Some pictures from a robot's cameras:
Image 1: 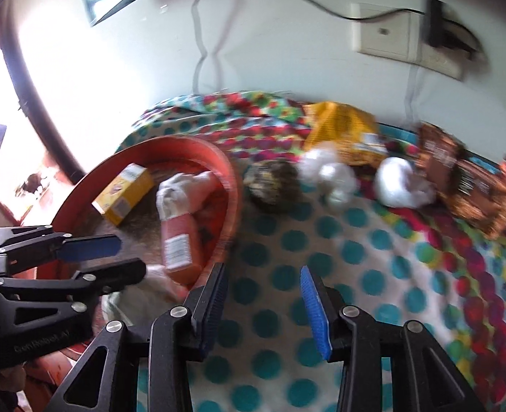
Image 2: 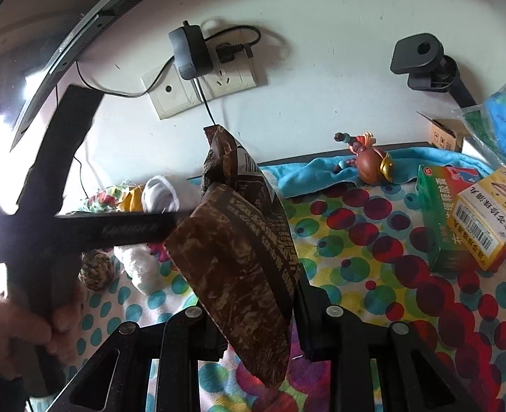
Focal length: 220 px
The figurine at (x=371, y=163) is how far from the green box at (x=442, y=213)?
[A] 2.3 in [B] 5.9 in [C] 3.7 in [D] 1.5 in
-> C
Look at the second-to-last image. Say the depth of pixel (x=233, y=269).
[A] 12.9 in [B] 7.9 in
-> B
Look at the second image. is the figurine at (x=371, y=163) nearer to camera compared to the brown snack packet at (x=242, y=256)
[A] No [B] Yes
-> A
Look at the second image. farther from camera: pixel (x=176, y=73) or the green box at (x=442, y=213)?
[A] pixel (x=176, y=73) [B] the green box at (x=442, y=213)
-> A
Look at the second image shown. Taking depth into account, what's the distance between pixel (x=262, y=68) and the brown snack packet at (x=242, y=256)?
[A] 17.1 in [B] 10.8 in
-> B
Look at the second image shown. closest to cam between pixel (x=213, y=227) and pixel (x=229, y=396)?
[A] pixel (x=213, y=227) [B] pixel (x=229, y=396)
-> A
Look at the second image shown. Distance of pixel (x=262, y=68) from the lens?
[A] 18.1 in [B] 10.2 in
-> B
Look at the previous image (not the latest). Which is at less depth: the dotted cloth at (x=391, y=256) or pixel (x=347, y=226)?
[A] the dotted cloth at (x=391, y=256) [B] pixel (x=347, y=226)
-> A
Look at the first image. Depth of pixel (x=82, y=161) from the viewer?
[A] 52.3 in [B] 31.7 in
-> A
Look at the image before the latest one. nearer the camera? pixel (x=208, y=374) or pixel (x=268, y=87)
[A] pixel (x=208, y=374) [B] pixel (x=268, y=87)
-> A
